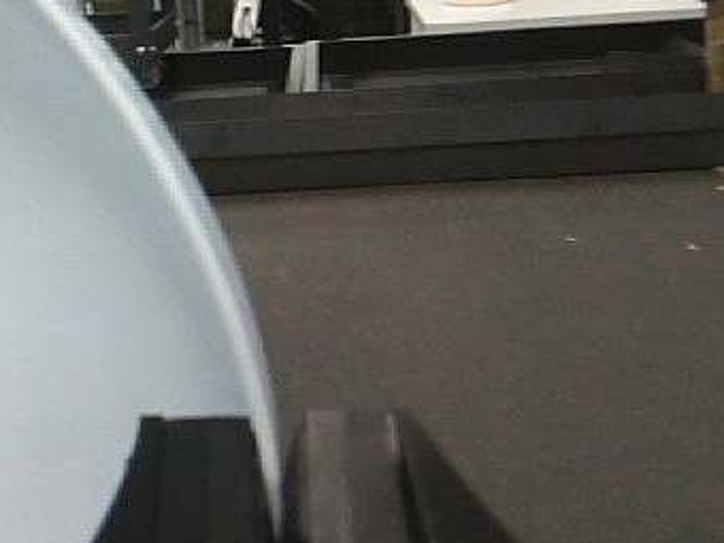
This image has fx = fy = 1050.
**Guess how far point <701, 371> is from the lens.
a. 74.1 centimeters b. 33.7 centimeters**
a.

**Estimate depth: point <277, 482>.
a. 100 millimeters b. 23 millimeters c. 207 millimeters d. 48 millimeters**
a.

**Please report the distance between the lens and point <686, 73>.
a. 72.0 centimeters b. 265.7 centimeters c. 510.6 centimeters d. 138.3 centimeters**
d.

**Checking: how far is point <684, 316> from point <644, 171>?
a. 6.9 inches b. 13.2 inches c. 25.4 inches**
b.

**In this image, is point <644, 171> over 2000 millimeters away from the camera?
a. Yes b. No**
b.

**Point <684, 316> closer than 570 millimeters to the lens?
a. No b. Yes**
a.

